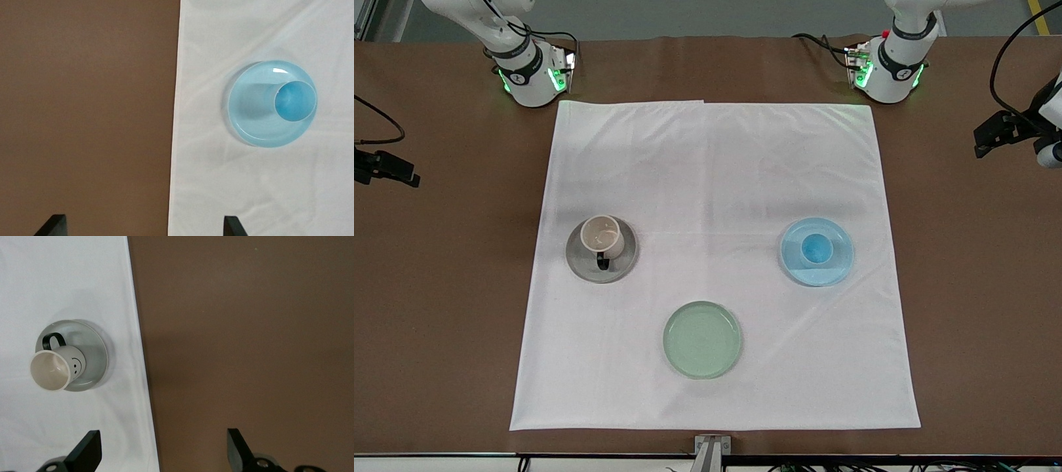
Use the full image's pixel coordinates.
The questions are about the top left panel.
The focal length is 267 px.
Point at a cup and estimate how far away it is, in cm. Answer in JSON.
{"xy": [296, 100], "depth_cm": 51.4}
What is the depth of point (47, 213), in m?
0.653
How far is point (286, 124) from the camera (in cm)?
57.1
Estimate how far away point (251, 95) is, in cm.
56.2
